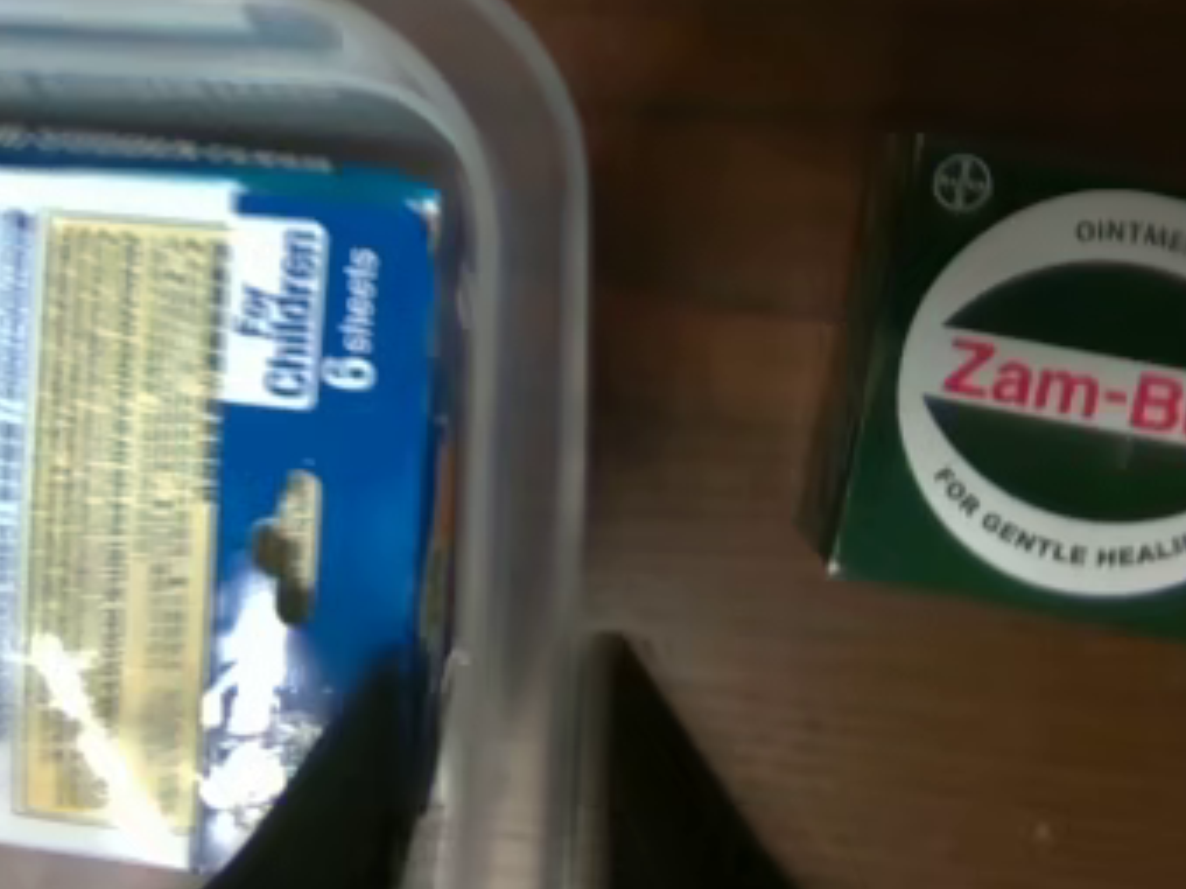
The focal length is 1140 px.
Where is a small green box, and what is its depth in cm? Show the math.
Position in the image: (1107, 320)
Edge pixels: (1046, 606), (1133, 184)
Size in the image = √((1133 − 1046)² + (606 − 184)²) = 431 px
True size ≈ 5.9 cm
Distance = focal length × true size / size in the image = 1140 × 5.9 / 431 = 15.6 cm
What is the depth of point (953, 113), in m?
0.178
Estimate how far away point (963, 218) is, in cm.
15.5
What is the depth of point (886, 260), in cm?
15.7
